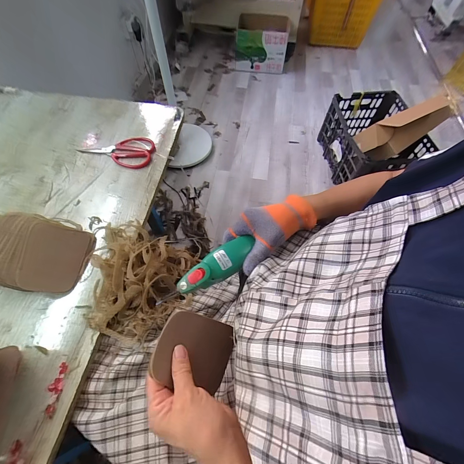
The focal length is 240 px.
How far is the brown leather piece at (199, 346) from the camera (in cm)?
29.2
